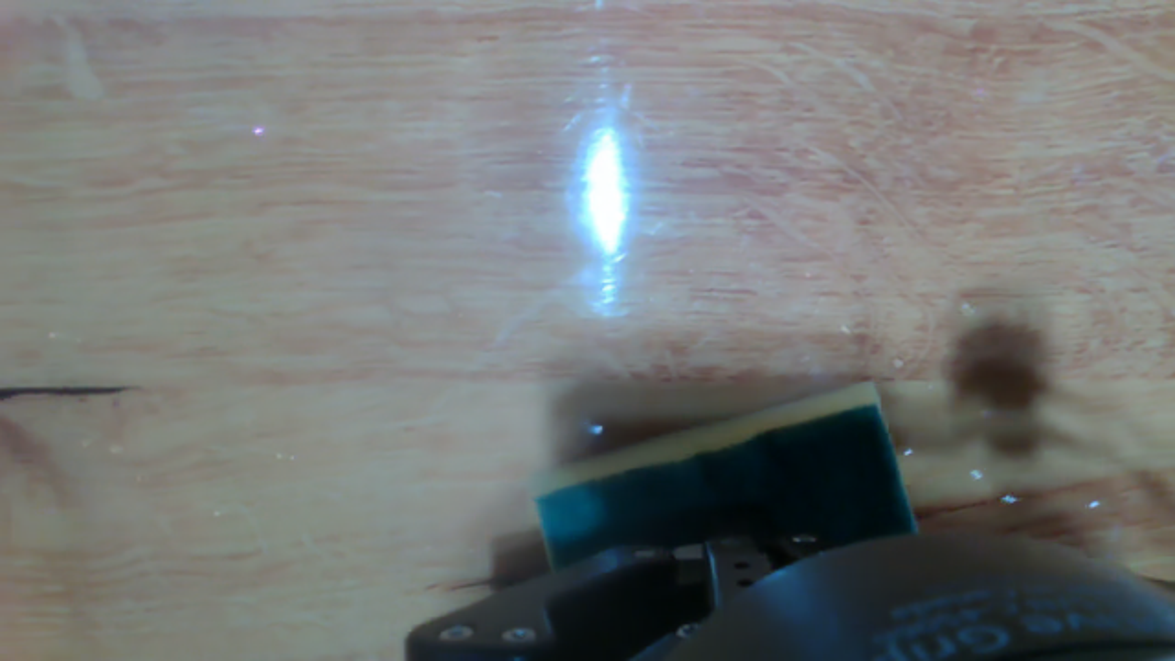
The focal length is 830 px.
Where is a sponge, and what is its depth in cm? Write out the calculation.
Location: (764, 476)
Edge pixels: (548, 547), (892, 456)
Apparent size = √((892 - 548)² + (547 - 456)²) = 356 px
Physical size ≈ 8.8 cm
Distance = focal length · physical size / apparent size = 830 · 8.8 / 356 = 20.5 cm
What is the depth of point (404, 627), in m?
0.238
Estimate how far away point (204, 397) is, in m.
0.235
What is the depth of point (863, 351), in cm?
23.3
